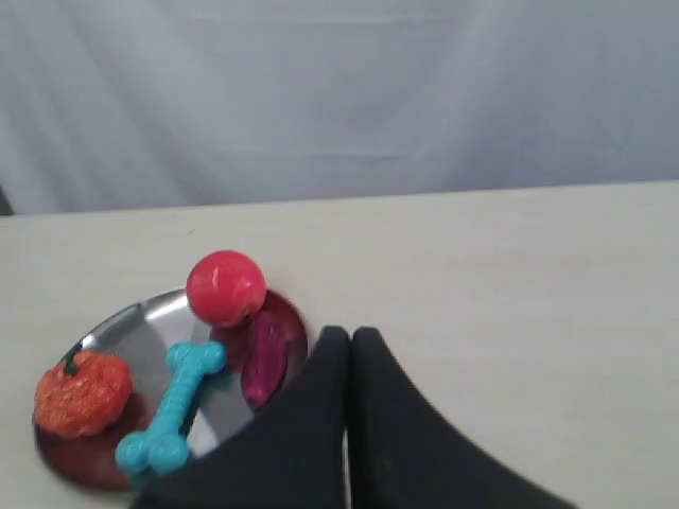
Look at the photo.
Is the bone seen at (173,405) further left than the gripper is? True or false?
true

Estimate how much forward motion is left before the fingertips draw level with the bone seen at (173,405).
276 millimetres forward.

